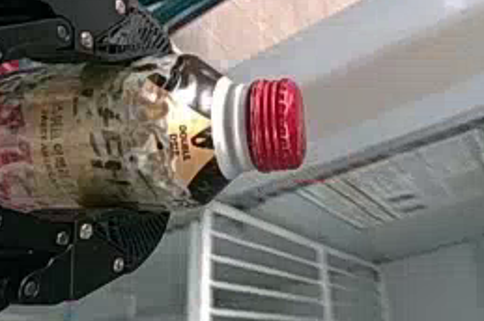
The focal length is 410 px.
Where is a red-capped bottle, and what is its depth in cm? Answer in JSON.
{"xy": [137, 135], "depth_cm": 12.6}
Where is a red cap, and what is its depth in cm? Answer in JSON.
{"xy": [277, 129], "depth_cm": 13.0}
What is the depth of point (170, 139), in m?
0.127
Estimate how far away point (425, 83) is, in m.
0.218
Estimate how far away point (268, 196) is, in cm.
31.2
